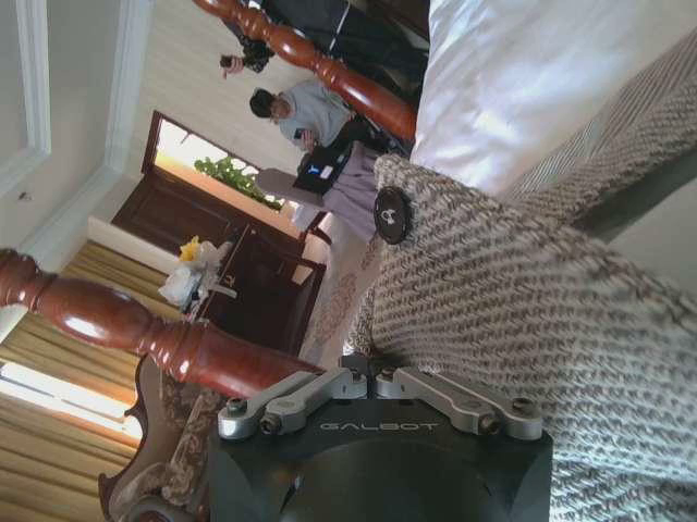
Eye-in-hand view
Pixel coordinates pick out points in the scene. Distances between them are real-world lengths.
spatial distance the point at (234,250) to the point at (56,457):
2.7 m
estimated depth of the point at (16,321):
4.2 m
sensor-to-point at (204,51) distance:
3.7 m
distance from camera to the point at (78,126):
3.8 m
nearer item, the point at (115,249) vs the point at (56,457):
the point at (56,457)
the point at (115,249) to the point at (16,321) straight line:
1.2 m
direct distance the point at (39,88)–the point at (78,126):
0.8 m
camera range to the point at (39,88):
3.1 m
